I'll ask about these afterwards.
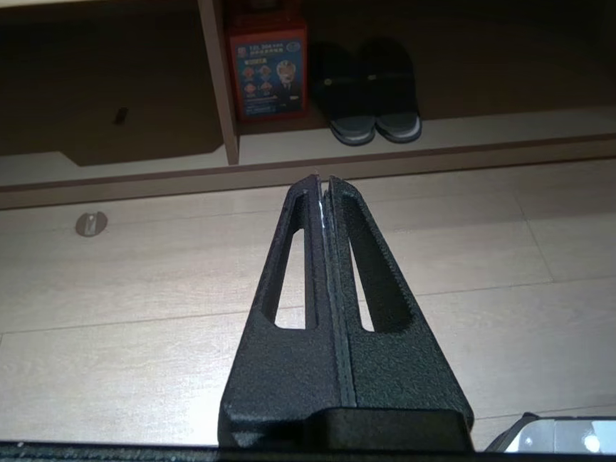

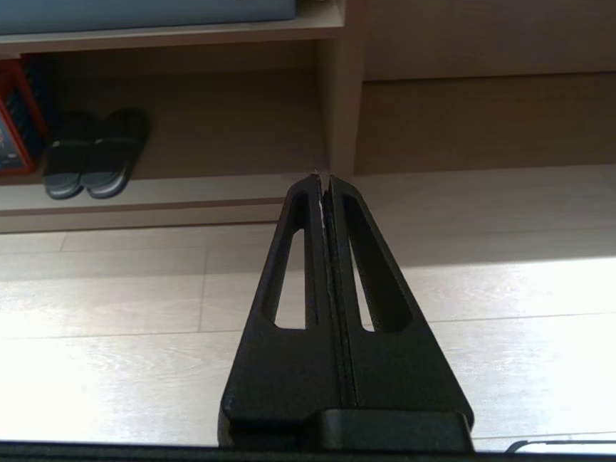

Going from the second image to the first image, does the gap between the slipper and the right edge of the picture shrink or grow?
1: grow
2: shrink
2

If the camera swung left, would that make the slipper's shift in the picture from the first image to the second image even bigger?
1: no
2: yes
1

